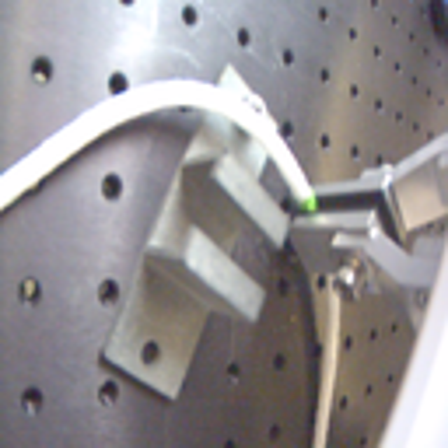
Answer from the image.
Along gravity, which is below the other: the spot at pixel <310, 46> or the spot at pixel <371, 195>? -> spot at pixel <310, 46>
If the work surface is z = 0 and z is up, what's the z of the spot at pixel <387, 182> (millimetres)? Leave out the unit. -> 50
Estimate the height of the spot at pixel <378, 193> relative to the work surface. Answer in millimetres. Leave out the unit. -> 48
